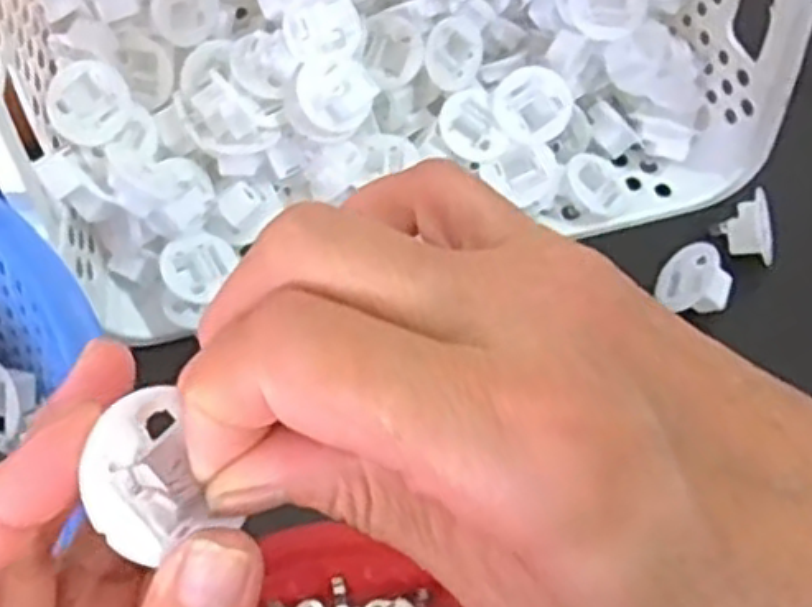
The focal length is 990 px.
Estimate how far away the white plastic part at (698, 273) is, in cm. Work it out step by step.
Edge pixels: (656, 280), (733, 279)
Physical size: about 3.3 cm
Size in pixels = sqrt((733 - 656)^2 + (280 - 279)^2) = 77 px
Distance = focal length * physical size / size in pixels = 990 * 3.3 / 77 = 42.4 cm
